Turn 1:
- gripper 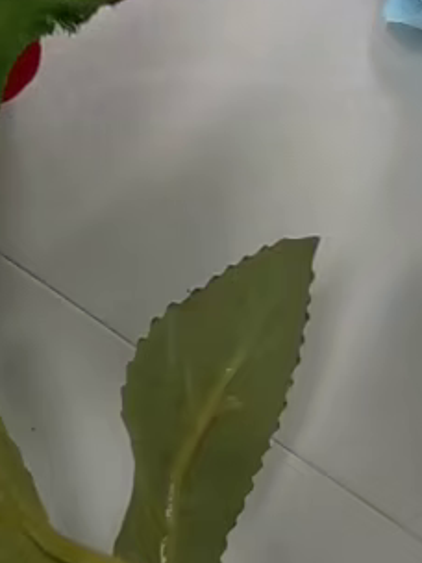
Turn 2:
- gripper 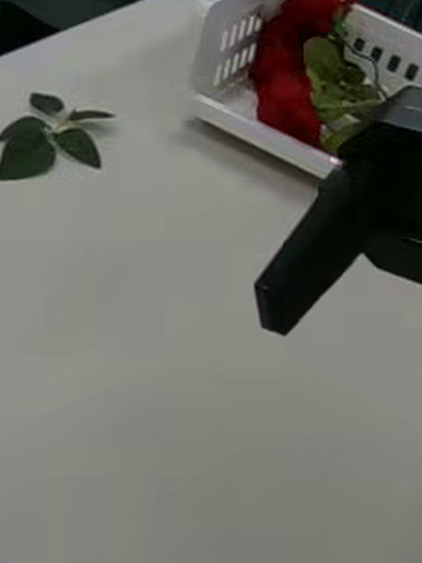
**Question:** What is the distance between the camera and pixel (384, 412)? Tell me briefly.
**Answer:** Looks like 549 mm.

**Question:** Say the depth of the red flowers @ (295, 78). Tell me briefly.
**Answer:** Around 777 mm.

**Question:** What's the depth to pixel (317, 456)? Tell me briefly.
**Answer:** Close to 499 mm.

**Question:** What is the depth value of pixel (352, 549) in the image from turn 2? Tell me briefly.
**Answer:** It's 445 mm away.

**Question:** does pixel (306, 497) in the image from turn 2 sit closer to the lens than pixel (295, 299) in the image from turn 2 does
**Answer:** No

